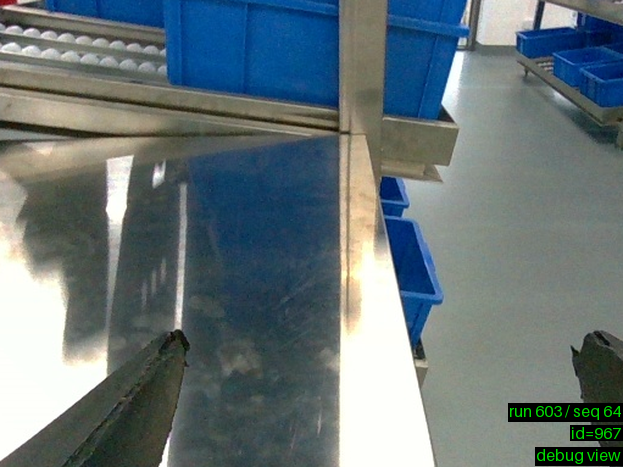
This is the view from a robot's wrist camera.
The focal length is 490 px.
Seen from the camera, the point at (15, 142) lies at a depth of 74.3 centimetres.
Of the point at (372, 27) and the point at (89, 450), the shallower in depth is the point at (89, 450).
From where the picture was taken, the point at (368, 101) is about 70.3 centimetres away.
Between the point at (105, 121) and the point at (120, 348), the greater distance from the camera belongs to the point at (105, 121).
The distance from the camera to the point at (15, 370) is 33.6 centimetres.
